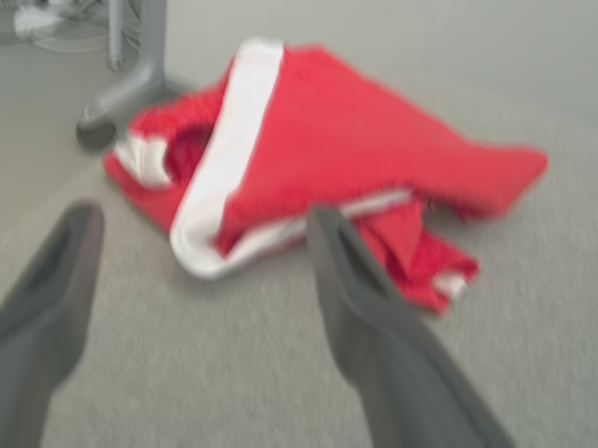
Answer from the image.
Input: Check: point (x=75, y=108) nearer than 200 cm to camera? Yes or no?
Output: yes
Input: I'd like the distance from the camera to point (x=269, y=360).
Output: About 21.5 cm from the camera.
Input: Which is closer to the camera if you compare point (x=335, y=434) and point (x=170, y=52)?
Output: Point (x=335, y=434) is closest.
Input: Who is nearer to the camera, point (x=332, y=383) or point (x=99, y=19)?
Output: Point (x=332, y=383) is in front.
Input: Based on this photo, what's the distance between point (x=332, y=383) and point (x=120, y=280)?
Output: I'd say 10.0 cm.
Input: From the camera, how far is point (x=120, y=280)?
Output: 23.5 cm or so.
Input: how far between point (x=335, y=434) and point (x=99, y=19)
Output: It's about 133.0 cm.
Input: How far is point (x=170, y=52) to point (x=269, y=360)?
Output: They're about 87.4 cm apart.
